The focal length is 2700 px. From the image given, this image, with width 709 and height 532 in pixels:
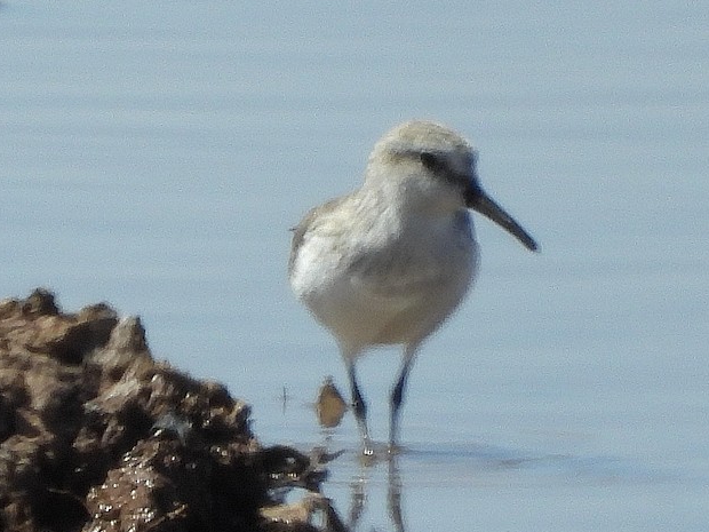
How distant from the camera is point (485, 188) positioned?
29.9 ft

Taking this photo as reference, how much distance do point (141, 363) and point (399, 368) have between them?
2170mm

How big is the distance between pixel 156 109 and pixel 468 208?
2250mm

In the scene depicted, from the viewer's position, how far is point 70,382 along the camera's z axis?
600 centimetres

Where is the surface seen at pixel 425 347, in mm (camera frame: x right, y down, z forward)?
(221, 251, 8341)

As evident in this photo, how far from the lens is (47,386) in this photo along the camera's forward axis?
5969 mm

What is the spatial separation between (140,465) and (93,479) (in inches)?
5.7

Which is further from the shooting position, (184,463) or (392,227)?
(392,227)

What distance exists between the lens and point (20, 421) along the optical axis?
19.4 feet

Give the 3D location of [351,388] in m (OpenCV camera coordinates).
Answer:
(-0.01, 0.35, 7.79)

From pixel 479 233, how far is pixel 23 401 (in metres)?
3.36

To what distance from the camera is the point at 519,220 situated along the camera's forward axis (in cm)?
880

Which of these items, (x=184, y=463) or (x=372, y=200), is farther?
(x=372, y=200)

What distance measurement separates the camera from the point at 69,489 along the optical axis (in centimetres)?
592

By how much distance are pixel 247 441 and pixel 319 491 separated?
0.22 metres

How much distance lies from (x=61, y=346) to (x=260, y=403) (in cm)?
133

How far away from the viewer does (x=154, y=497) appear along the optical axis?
5.78 metres

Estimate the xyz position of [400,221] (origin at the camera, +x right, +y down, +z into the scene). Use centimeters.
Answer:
(13, -13, 787)

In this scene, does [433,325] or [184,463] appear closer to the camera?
[184,463]

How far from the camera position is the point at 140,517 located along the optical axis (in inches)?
227

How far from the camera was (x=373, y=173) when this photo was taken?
7.96 meters
